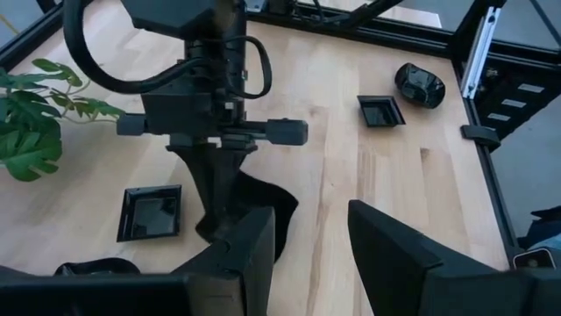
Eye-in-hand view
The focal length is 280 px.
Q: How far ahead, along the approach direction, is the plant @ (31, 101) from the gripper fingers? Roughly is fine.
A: 19cm
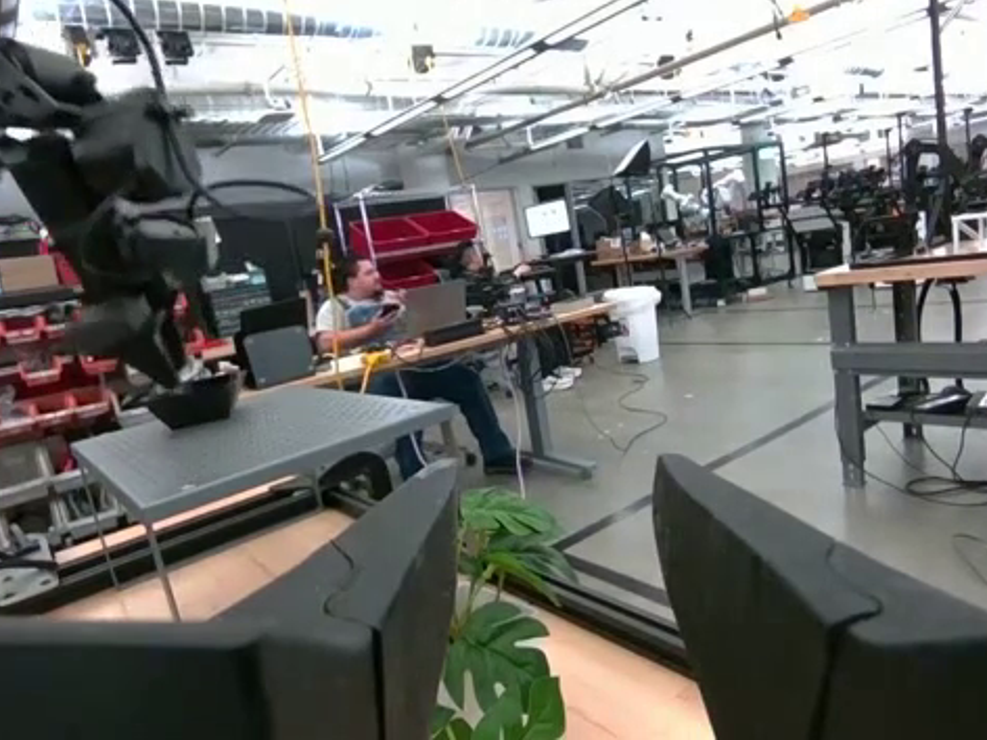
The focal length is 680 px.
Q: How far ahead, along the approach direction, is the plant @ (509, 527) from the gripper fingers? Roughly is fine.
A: 21cm
